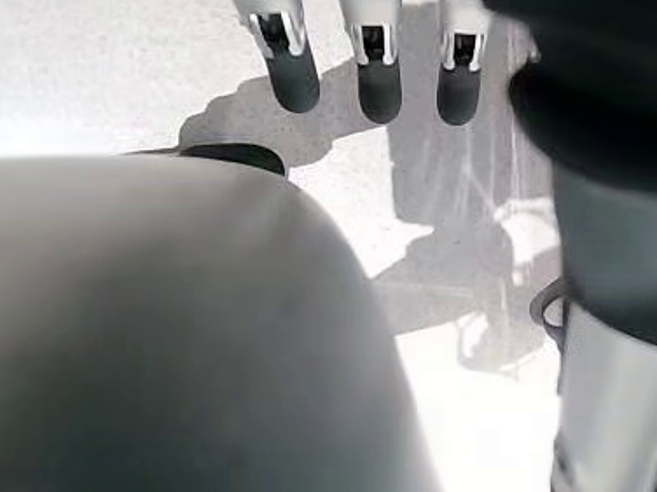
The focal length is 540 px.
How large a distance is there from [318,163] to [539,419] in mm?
533

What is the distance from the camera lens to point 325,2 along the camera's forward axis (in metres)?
0.685

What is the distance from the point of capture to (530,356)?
31.34 inches

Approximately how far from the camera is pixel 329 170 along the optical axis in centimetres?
71.4

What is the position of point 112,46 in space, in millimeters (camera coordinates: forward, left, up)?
(660, 240, 227)

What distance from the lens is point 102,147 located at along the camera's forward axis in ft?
2.209

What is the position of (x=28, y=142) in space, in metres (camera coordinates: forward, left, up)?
(0.658, 0.328, 0.115)

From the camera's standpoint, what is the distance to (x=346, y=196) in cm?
72.1

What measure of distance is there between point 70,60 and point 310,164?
0.928 feet

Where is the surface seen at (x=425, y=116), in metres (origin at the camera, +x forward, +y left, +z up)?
(0.723, -0.132, 0.180)

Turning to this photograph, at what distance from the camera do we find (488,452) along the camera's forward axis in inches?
31.69

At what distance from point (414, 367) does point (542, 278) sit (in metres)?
0.239

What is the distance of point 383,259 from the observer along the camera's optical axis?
740 millimetres

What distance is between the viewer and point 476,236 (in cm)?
75.6

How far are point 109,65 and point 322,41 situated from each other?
0.247 m

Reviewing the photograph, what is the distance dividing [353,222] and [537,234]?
0.925 feet

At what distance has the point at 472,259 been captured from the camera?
760 mm

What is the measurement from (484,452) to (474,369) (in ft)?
0.462
